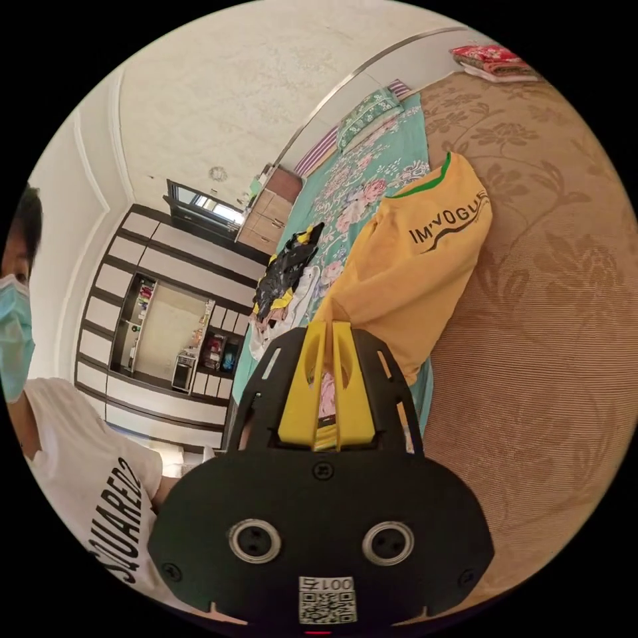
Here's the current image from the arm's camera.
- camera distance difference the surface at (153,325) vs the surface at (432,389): 213 centimeters.
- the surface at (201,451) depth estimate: 255 centimeters.
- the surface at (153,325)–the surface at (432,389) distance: 365 centimeters.
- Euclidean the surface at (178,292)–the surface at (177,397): 175 centimeters.
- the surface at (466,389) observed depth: 20 centimeters.
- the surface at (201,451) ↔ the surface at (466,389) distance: 405 centimeters.
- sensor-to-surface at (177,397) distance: 240 centimeters.
